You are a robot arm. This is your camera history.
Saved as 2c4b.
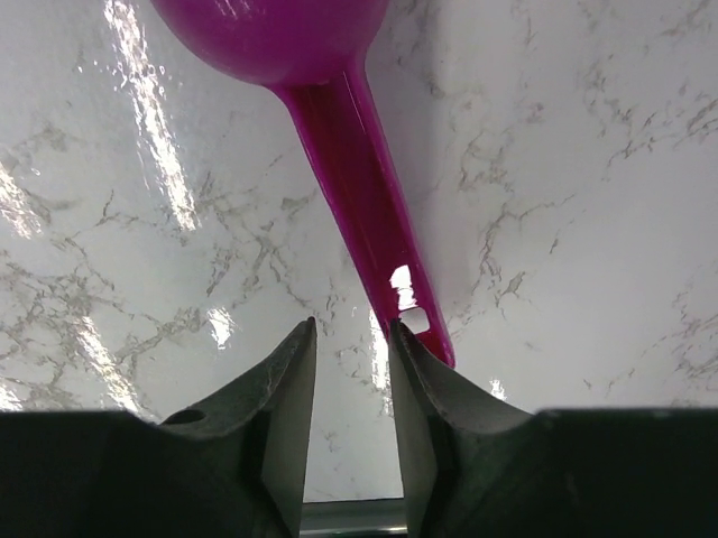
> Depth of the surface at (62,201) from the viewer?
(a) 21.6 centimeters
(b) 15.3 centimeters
(b)
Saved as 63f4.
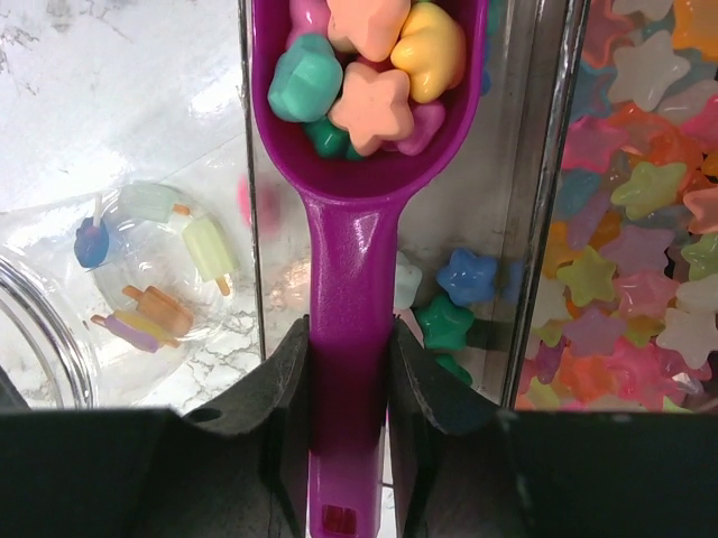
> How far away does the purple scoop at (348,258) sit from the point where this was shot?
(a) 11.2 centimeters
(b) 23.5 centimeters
(a)
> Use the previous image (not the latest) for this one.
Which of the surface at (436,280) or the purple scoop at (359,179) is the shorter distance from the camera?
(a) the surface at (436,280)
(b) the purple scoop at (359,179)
(b)
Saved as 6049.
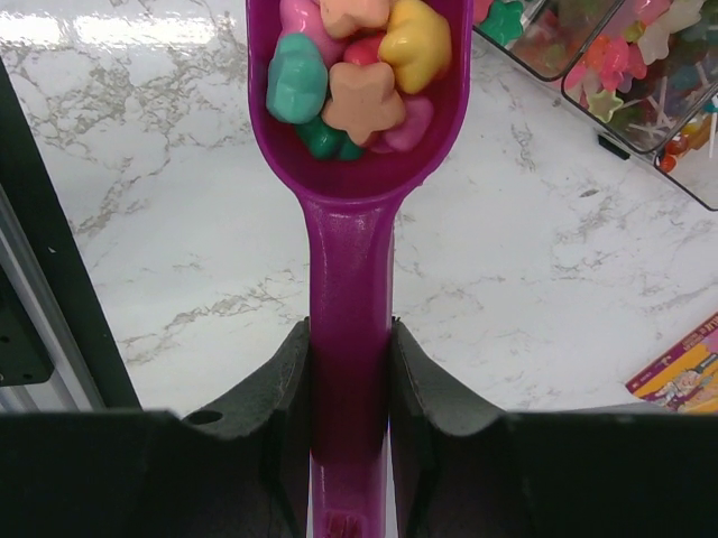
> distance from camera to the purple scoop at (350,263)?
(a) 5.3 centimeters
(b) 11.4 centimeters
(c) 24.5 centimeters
(b)
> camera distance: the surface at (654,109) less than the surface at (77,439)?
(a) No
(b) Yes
(a)
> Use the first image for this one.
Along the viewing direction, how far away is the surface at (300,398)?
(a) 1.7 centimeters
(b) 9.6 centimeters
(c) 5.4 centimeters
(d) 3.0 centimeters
(b)
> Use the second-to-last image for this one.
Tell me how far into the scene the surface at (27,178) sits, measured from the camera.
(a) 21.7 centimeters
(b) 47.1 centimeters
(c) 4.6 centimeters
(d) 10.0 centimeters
(a)
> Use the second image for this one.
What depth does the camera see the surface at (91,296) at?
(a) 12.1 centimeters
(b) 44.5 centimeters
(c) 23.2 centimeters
(c)
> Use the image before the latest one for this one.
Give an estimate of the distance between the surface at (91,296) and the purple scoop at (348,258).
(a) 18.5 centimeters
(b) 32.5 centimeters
(a)
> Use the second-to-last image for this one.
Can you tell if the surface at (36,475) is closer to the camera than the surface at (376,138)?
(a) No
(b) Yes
(b)
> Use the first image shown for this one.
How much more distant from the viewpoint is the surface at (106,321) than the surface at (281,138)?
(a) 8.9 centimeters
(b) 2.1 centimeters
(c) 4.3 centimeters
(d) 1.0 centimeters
(c)
